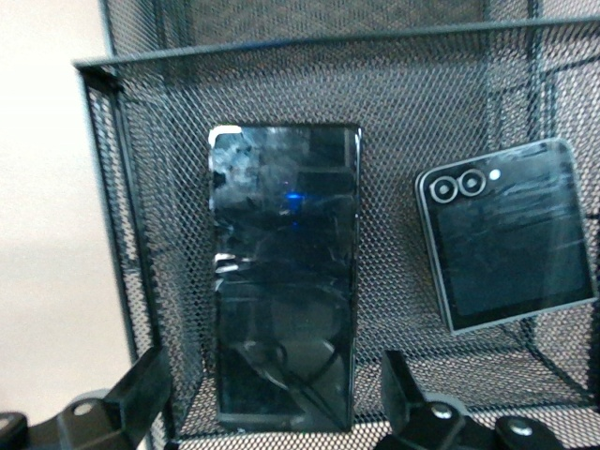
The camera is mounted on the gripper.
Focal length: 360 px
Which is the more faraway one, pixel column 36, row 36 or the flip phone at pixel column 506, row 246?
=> pixel column 36, row 36
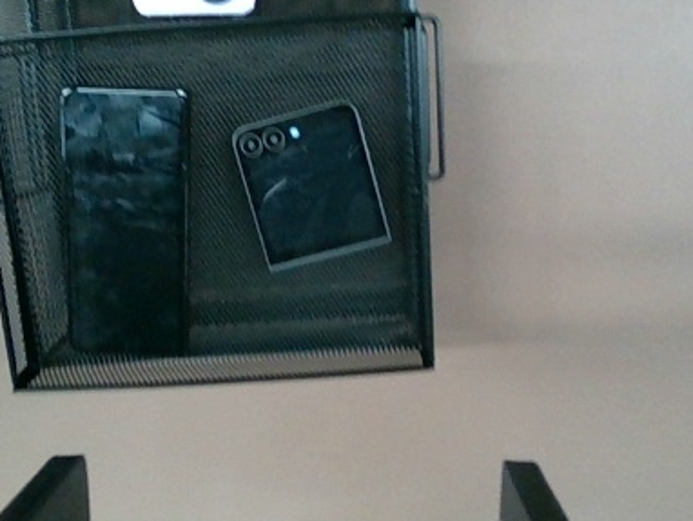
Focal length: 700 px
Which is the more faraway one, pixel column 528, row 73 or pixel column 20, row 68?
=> pixel column 528, row 73
